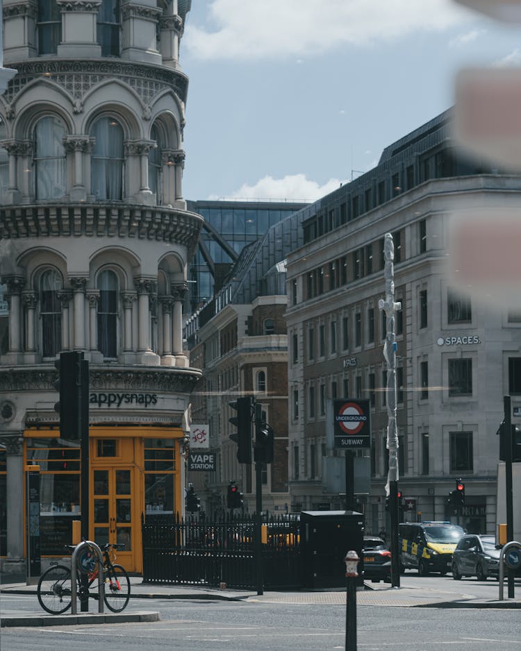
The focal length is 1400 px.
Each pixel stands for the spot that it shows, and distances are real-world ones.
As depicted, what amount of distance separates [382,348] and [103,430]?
3599cm

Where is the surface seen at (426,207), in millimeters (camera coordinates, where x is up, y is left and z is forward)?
(326, -456, 3848)

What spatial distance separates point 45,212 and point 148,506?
901cm

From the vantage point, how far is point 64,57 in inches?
1594

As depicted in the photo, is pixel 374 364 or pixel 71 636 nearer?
pixel 71 636

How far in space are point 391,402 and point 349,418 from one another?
36246mm

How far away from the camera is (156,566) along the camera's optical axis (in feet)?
114

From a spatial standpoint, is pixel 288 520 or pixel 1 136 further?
pixel 1 136

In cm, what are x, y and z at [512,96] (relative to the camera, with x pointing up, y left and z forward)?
(22, -24, 134)

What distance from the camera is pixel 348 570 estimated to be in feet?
42.7

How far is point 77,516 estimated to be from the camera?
1537 inches

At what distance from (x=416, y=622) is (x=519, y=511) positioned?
859cm

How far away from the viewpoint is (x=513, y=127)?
4.44 ft

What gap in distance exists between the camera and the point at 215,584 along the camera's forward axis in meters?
33.0

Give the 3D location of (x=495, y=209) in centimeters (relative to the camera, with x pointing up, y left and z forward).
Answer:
(12, -24, 144)

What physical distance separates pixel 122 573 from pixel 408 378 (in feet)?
155

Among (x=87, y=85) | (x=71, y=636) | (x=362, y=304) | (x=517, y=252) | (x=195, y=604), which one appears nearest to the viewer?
(x=517, y=252)

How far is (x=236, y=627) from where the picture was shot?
21906 millimetres

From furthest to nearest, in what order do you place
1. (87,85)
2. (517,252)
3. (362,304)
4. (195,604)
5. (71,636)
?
(362,304) > (87,85) > (195,604) > (71,636) > (517,252)

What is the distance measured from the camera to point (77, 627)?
21734 millimetres

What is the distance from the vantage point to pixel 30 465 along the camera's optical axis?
131ft

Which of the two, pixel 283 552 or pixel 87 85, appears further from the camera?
pixel 87 85

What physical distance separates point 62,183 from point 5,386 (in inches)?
245
